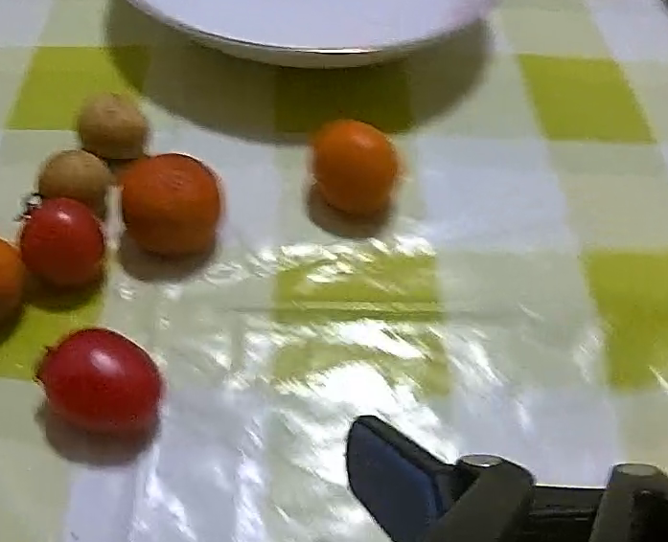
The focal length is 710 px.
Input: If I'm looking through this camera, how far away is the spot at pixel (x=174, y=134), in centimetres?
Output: roughly 27.1 centimetres
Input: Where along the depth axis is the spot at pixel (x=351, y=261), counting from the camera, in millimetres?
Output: roughly 243 millimetres
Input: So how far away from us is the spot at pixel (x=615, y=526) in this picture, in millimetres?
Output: roughly 77 millimetres
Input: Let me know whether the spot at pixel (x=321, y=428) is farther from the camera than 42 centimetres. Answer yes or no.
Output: no
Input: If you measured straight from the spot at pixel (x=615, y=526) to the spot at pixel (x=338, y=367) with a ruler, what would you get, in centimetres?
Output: roughly 14.6 centimetres
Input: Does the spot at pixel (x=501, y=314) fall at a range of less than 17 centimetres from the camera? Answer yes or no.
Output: no
